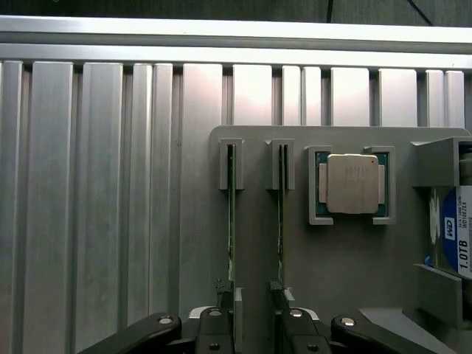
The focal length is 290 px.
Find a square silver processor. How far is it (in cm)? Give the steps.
Location: (352, 173)
Opposite edges: (352, 154), (352, 213)
Apparent size = 213 - 154 = 59 px
True size ≈ 4.3 cm
Depth = focal length * true size / apparent size = 290 * 4.3 / 59 = 21.1 cm
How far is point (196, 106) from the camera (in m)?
0.230
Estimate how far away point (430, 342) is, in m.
0.170
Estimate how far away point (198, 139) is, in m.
0.229
